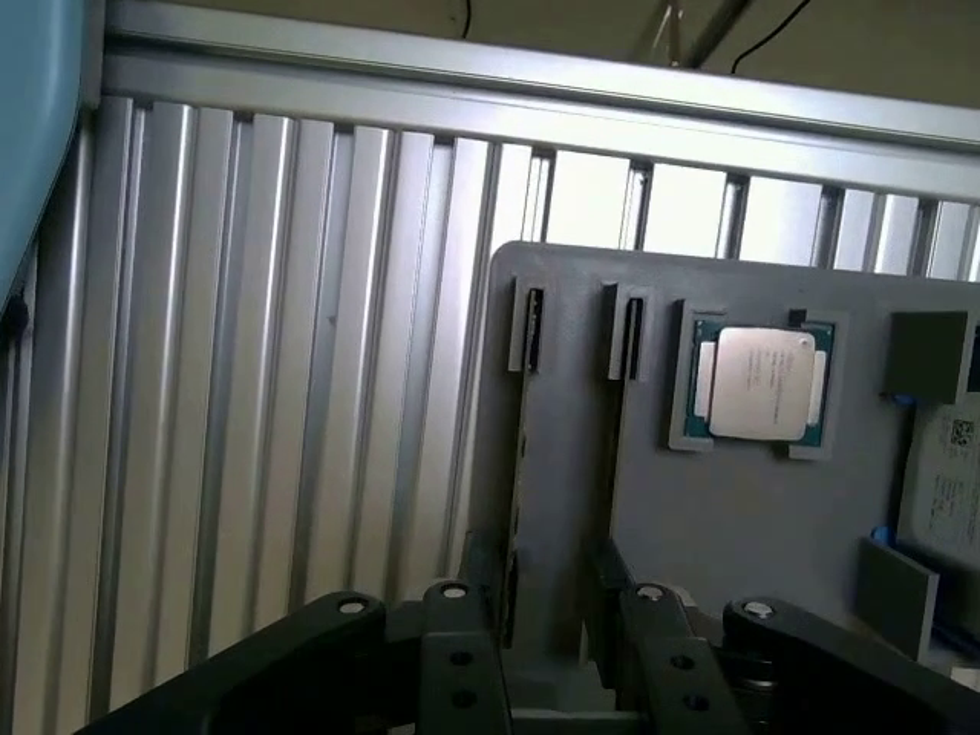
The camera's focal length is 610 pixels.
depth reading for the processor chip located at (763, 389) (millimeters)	226
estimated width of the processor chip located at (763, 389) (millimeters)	38
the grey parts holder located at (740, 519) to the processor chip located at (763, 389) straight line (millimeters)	56
